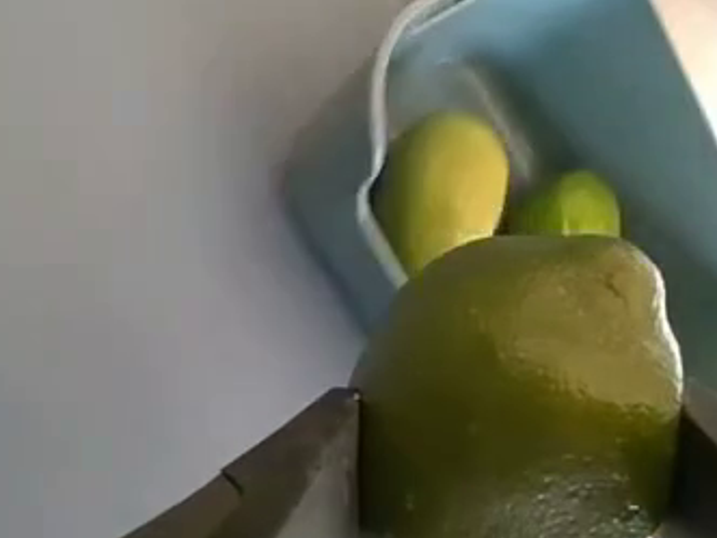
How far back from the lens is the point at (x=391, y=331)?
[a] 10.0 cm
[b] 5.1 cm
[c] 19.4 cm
a
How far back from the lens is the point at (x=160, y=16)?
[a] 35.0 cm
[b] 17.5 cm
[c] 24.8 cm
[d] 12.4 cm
c
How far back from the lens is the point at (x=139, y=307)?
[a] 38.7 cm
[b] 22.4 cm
b
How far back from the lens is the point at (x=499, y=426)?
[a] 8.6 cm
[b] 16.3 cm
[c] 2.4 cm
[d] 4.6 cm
a
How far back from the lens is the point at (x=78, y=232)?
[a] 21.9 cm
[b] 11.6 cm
a
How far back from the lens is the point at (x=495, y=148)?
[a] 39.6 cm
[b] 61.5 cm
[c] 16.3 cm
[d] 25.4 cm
d
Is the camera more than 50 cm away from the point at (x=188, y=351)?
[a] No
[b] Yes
a
